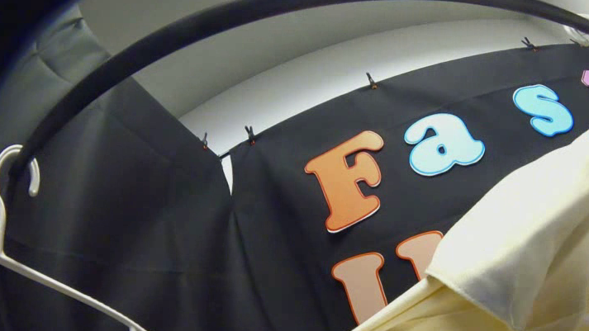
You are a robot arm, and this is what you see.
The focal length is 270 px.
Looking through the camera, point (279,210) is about 92.3 cm away.
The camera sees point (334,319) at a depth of 64.5 cm.
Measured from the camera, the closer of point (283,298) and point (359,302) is point (359,302).
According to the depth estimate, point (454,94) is 75.5 cm from the camera.
